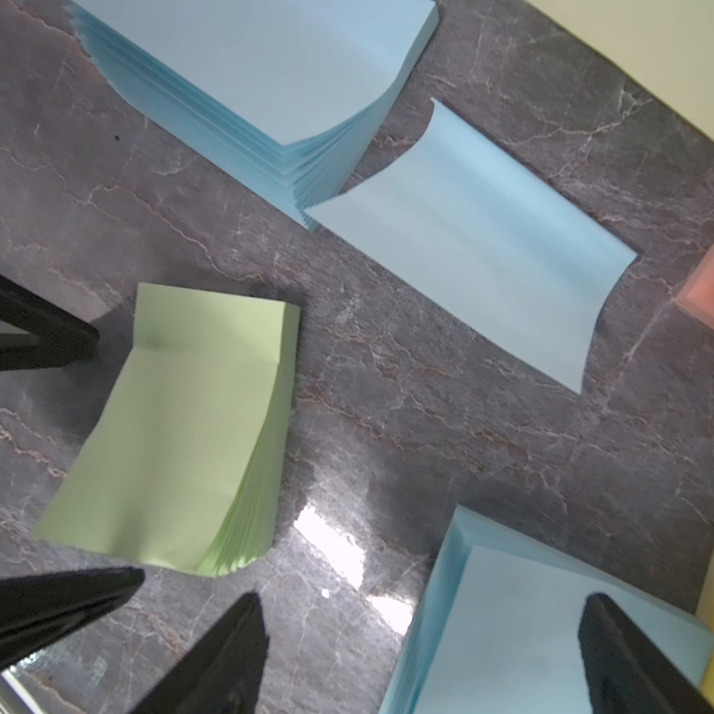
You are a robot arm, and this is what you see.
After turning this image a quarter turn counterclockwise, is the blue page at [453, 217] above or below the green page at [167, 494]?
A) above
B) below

A)

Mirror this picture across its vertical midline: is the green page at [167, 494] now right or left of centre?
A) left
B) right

B)

